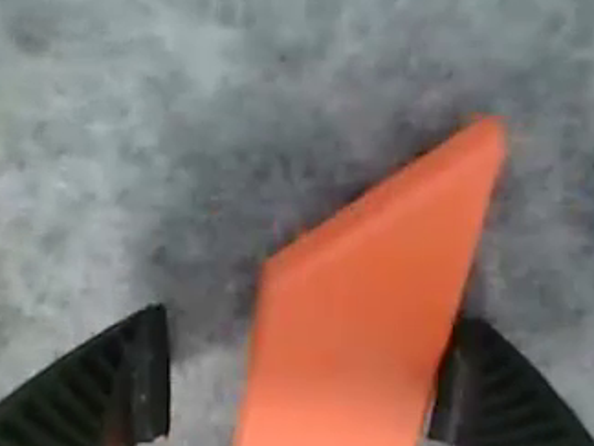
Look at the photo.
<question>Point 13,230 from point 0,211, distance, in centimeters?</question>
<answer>0.3</answer>
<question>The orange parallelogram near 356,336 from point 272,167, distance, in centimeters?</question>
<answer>2.4</answer>
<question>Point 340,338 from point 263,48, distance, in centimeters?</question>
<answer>3.7</answer>
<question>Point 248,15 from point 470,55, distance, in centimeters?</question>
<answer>2.6</answer>
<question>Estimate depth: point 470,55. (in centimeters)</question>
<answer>9.8</answer>
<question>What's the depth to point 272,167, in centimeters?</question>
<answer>10.3</answer>
